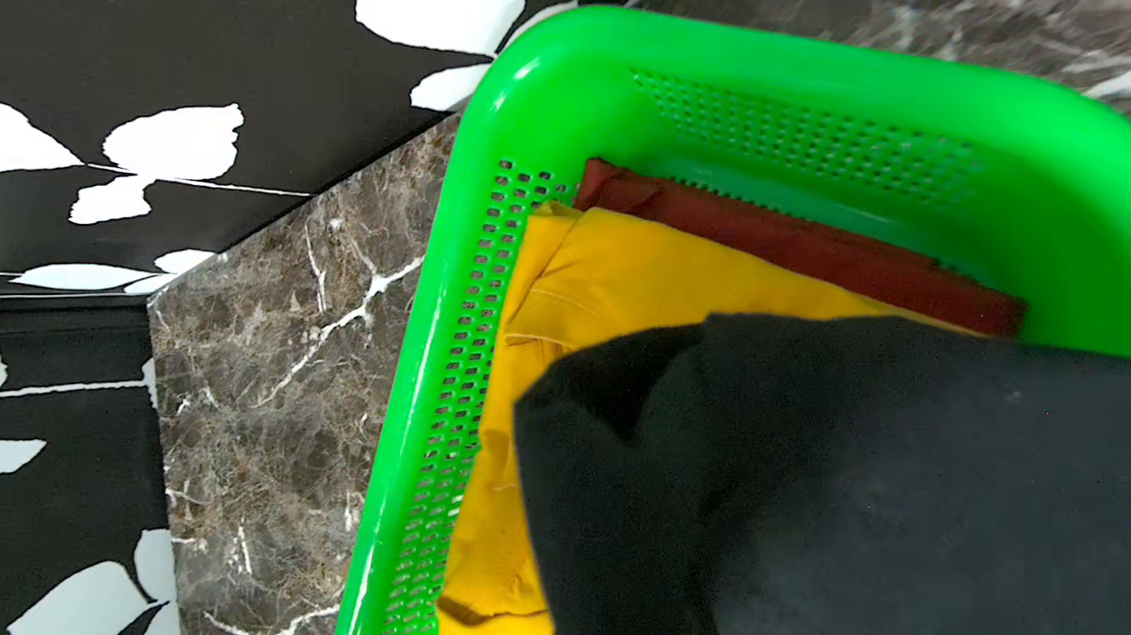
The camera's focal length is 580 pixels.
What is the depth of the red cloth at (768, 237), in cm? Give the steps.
Physical span ~ 19.8 cm
Edge pixels: (582, 179), (1022, 316)
Span in pixels = sqrt((1022 - 582)**2 + (316 - 179)**2) = 461 px
Depth = focal length * physical span / span in pixels = 580 * 19.8 / 461 = 24.9 cm
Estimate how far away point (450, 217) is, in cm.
26.1
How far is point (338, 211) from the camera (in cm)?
45.5
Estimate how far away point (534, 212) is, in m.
0.286
